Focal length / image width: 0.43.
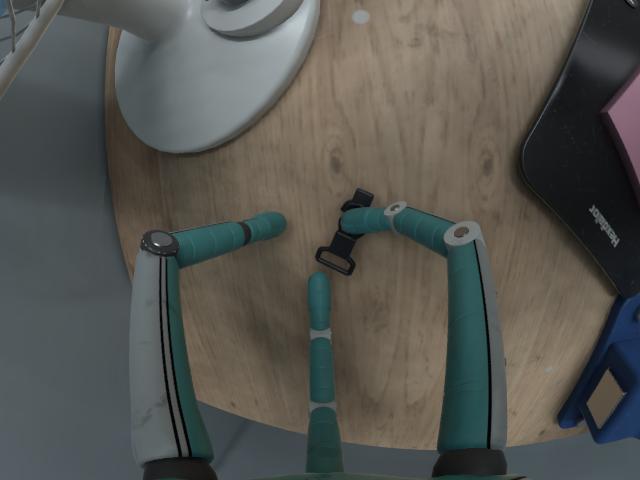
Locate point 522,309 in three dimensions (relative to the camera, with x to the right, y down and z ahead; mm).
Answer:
(149, 51, 162)

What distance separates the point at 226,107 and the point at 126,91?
117mm

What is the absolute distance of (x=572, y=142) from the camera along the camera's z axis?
107mm

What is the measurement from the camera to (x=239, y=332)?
24.3 cm

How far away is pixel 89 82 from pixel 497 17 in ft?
1.23

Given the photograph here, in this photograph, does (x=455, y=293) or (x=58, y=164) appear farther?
(x=58, y=164)

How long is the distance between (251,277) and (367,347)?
109 millimetres

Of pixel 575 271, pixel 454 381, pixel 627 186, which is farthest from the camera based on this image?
pixel 575 271

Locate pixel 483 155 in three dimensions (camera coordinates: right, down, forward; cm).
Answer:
(10.0, -5.2, 14.4)

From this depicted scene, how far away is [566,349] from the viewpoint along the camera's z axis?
0.16 metres

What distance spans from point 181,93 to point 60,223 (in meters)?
0.18

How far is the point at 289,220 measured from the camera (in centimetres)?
19.3

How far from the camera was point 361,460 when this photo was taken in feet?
1.40

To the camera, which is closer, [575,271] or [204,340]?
[575,271]

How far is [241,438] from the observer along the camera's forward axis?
48.5 centimetres

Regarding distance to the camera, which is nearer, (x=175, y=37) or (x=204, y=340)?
(x=175, y=37)

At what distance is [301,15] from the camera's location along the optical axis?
132mm

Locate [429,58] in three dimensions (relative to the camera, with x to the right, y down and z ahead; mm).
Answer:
(67, -111, 135)

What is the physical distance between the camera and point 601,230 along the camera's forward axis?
113 millimetres

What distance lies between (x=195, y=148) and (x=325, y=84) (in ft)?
0.34

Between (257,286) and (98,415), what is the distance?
0.884ft

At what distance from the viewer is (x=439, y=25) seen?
4.91 inches

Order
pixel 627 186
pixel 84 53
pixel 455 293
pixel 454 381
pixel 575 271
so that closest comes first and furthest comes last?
1. pixel 454 381
2. pixel 455 293
3. pixel 627 186
4. pixel 575 271
5. pixel 84 53
